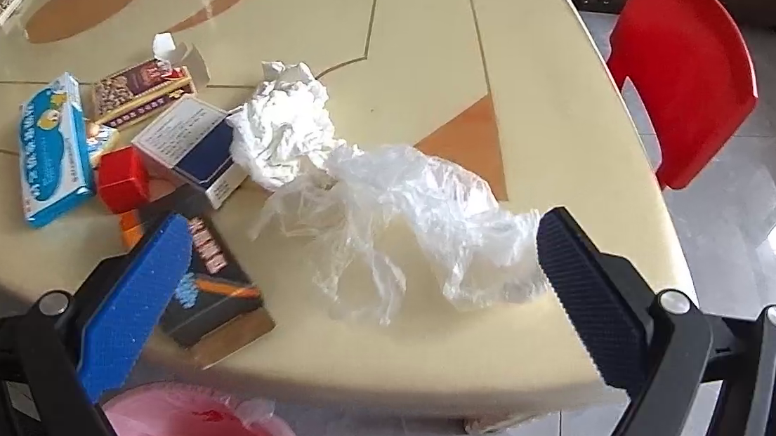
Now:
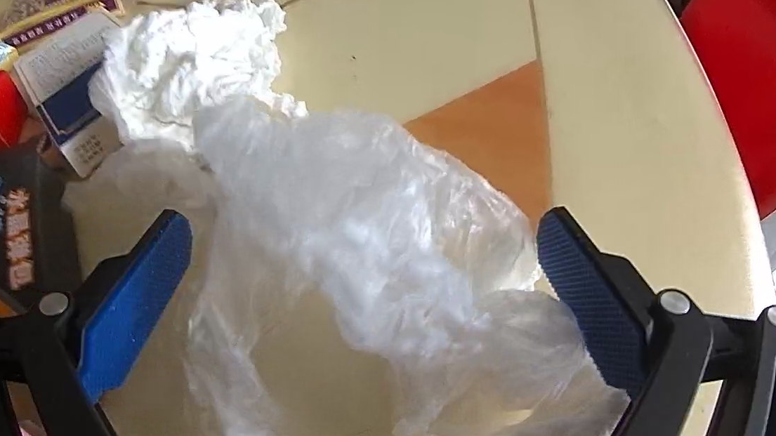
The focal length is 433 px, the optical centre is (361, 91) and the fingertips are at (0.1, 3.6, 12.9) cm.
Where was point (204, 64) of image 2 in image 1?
[297, 129]
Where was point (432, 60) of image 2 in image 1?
[422, 104]
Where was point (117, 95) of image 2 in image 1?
[251, 153]
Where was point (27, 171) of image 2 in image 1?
[195, 208]
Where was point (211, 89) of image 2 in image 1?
[304, 142]
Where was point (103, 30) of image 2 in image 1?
[201, 111]
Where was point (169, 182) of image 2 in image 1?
[304, 199]
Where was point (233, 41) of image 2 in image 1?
[300, 111]
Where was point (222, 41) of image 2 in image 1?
[294, 112]
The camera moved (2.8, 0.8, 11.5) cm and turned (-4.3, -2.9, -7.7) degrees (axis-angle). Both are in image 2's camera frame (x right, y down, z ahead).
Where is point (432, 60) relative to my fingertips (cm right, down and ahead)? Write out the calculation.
Match in image 1: (422, 104)
Lens distortion: too large to triangulate
Depth: about 20.0 cm
Right of the camera = (x - centre x) * depth / focal length = (432 - 361) * 20.0 / 433 = 3.3 cm
Down from the camera = (y - centre y) * depth / focal length = (60 - 91) * 20.0 / 433 = -1.4 cm
From the fingertips = (right, down, depth) - fingertips = (3.3, -1.4, 20.0) - (0.1, 3.6, 12.9) = (3.2, -5.0, 7.1) cm
Would closing now pinch that exact spot? no
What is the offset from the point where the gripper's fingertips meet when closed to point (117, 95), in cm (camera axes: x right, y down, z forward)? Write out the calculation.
Match in image 1: (251, 153)
Lens distortion: too large to triangulate
Depth: about 12.6 cm
Right of the camera: about -8.0 cm
Down from the camera: about 0.1 cm
From the fingertips = (right, down, depth) - fingertips = (-8.0, 0.1, 12.6) - (0.1, 3.6, 12.9) = (-8.1, -3.5, -0.3) cm
Would closing now pinch that exact spot? no
